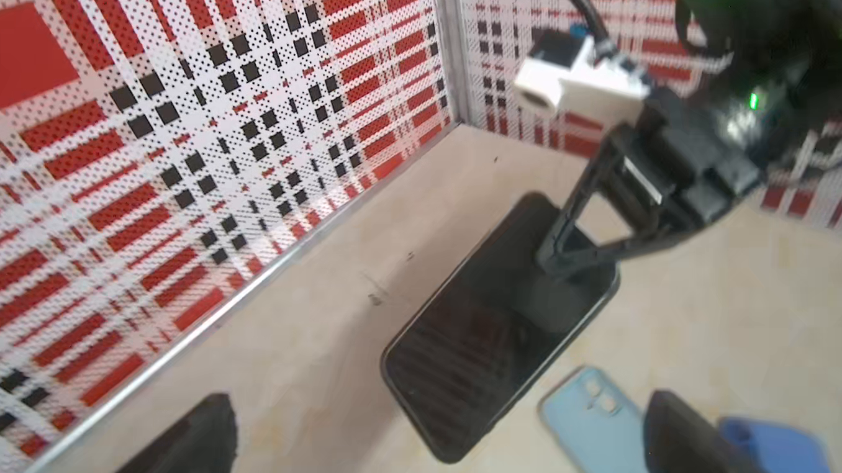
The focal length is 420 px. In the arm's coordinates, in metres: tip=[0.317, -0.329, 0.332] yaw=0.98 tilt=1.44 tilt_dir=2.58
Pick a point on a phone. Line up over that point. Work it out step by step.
Phone: pixel (479, 352)
Going straight down, the gripper lands: below the picture
Offset right in the picture ≈ 0.002 m
Offset up in the picture ≈ 0.103 m
Picture right, in the arm's axes = (cos(yaw), sin(yaw)) = (cos(0.98), sin(0.98)) = (0.557, 0.830)
Picture up, in the arm's axes = (-sin(yaw), cos(yaw)) = (-0.830, 0.557)
Move = offset right * picture right + offset up * picture up = 0.002 * (0.557, 0.830) + 0.103 * (-0.830, 0.557) = (-0.084, 0.059) m
Target = tip + move = (0.317, -0.329) + (-0.084, 0.059) = (0.233, -0.270) m
Distance to move = sqrt((-0.084)^2 + 0.059^2) = 0.103 m
Lined up already (within 0.02 m)? 0.103 >= 0.02, so no
